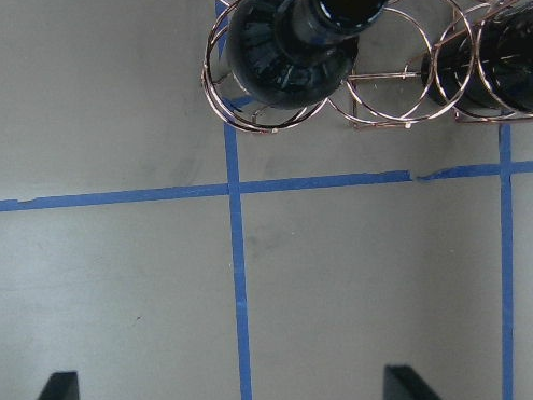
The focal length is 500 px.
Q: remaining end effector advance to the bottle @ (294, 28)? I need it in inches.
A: 2.6 inches
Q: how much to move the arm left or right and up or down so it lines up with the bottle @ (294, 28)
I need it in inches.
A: right: 1.3 inches; up: 4.9 inches
